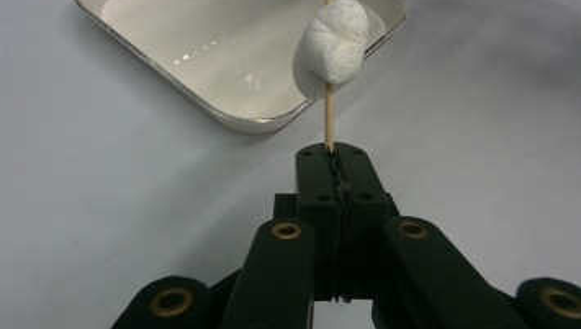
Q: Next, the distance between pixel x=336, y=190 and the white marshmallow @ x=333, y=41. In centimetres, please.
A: About 4 cm, straight-line.
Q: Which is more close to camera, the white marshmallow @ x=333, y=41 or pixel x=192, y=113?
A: It looks like the white marshmallow @ x=333, y=41 is nearer.
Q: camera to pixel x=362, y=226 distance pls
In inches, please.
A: About 3 in.
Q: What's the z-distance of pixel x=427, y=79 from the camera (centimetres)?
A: Estimated at 21 cm.
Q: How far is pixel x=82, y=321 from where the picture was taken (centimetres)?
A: 13 cm from the camera.
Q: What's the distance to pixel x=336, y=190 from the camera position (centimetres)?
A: Looks like 9 cm.
